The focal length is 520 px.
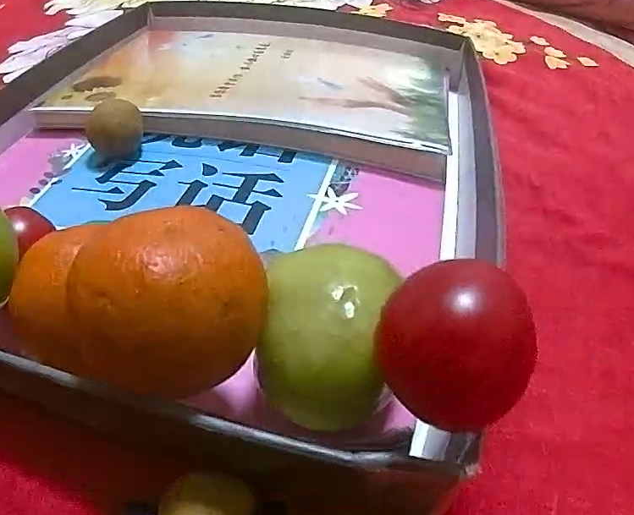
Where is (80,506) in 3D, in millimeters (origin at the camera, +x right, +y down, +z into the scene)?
(-57, 60, 107)

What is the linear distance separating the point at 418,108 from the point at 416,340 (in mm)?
193

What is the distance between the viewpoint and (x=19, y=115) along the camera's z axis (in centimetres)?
23.6

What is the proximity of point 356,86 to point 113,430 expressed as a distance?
220mm

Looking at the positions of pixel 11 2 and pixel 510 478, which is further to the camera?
pixel 11 2

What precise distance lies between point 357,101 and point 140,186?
0.379 feet

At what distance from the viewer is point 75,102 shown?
238 millimetres

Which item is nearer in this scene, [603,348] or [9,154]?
[603,348]

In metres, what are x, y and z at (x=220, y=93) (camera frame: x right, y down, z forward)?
(-0.044, -0.084, 0.249)

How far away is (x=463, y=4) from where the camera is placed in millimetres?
424

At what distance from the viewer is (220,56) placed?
29.6cm

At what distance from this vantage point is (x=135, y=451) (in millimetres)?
117

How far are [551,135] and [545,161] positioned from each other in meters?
0.03

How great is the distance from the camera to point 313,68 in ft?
0.94

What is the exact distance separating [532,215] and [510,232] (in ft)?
0.06

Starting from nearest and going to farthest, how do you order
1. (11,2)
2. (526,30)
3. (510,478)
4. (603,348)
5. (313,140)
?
1. (510,478)
2. (603,348)
3. (313,140)
4. (526,30)
5. (11,2)

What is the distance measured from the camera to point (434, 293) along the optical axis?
3.53 inches

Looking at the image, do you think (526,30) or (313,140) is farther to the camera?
(526,30)

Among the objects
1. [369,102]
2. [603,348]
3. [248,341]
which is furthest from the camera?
[369,102]

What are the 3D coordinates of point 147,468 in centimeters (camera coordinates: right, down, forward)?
(-4.1, 5.2, 11.5)

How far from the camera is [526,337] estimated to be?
0.09 metres

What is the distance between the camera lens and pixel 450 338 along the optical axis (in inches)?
3.32

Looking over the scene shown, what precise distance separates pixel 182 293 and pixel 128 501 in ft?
0.20
